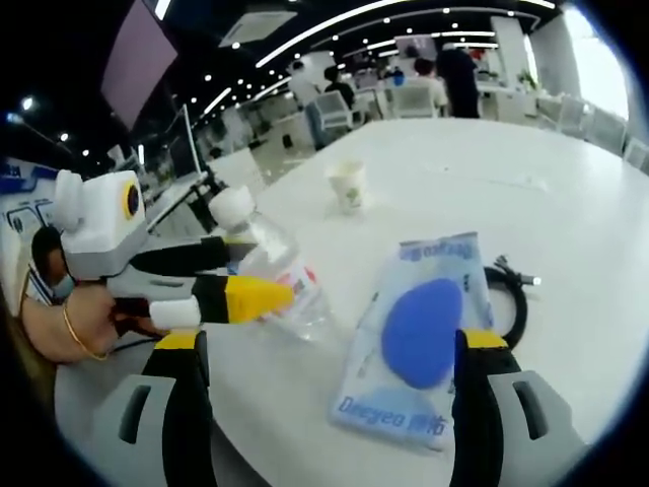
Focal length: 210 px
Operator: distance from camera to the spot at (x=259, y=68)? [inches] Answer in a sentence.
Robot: The estimated depth of the spot at (x=259, y=68) from the camera is 145 inches.
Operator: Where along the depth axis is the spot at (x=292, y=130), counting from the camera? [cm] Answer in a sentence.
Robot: The spot at (x=292, y=130) is at a depth of 440 centimetres.
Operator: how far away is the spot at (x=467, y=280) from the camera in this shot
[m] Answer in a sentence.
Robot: The spot at (x=467, y=280) has a depth from the camera of 0.18 metres.
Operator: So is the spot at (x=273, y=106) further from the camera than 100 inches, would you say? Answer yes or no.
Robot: yes
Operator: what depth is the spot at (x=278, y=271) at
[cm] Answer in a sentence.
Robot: From where the picture was taken, the spot at (x=278, y=271) is about 15 centimetres away.
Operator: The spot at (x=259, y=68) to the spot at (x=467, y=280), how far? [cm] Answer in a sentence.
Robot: Taking depth into account, the spot at (x=259, y=68) and the spot at (x=467, y=280) are 567 centimetres apart.
